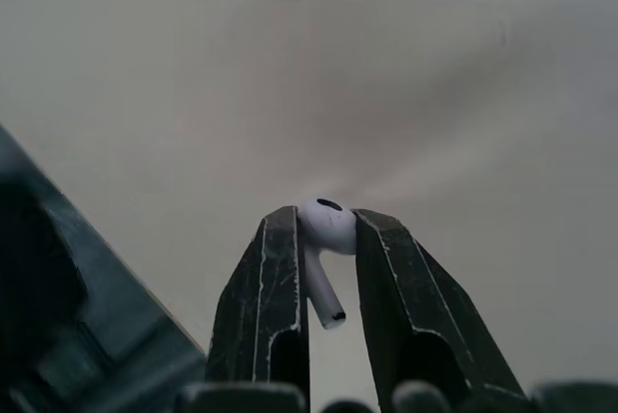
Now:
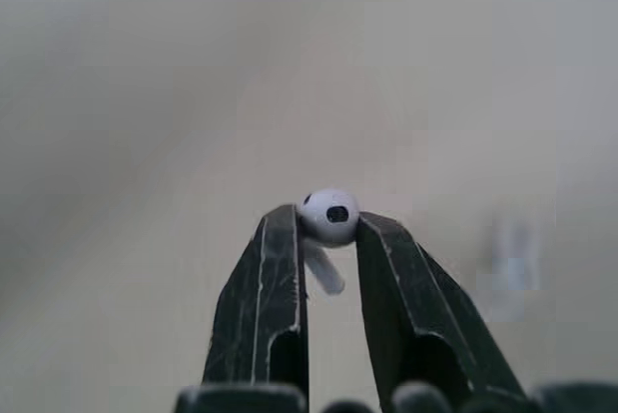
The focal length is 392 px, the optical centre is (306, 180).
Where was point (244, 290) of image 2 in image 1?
on the gripper
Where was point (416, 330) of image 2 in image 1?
on the gripper
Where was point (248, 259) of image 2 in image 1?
on the gripper
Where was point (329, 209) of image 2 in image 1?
moved
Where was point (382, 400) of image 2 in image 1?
on the gripper
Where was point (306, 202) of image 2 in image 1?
moved
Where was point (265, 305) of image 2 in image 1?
on the gripper
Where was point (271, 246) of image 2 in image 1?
on the gripper
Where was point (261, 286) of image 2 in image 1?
on the gripper
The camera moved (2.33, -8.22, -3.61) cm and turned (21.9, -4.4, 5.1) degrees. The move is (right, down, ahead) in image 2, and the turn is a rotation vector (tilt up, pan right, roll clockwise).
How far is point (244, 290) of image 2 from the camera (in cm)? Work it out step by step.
Match in image 1: it moves with the camera, so can't triangulate
Estimated depth ≈ 6.5 cm
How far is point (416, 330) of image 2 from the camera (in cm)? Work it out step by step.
Match in image 1: it moves with the camera, so can't triangulate
Estimated depth ≈ 6.0 cm
